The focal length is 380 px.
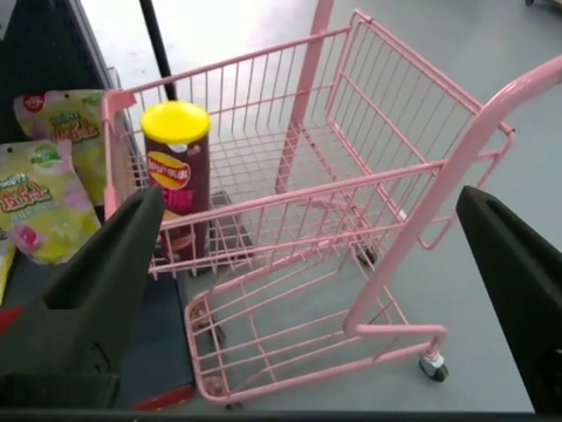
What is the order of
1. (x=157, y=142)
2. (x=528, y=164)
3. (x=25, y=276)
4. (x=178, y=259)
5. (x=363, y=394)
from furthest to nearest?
1. (x=528, y=164)
2. (x=363, y=394)
3. (x=25, y=276)
4. (x=178, y=259)
5. (x=157, y=142)

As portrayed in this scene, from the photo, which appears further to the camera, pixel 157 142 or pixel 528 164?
pixel 528 164

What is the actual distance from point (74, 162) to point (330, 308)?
771mm

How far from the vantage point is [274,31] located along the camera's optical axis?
7.472 ft

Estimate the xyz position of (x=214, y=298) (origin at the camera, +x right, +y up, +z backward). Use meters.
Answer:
(-0.192, -0.254, -1.121)

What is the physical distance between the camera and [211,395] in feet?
2.865

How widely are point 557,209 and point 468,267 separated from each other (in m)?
0.482

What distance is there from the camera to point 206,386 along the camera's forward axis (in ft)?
2.895

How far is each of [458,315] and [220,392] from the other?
708 mm

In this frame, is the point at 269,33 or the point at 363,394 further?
the point at 269,33

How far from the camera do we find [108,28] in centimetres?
224.1

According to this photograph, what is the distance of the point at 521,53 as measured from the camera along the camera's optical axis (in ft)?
7.248

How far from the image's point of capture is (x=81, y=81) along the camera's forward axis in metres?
0.672

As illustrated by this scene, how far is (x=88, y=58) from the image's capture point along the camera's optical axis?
654 mm

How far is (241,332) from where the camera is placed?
3.518 ft

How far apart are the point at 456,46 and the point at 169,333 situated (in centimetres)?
225.3

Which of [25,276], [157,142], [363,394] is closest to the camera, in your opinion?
[157,142]

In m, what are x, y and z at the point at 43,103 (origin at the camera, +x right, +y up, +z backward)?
(-0.394, 0.178, -0.640)

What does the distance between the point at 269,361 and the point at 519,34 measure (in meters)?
2.480

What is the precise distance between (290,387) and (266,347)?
0.118 m

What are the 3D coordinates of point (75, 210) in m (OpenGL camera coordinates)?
(-0.315, 0.001, -0.591)

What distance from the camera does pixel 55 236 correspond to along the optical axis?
0.605 meters
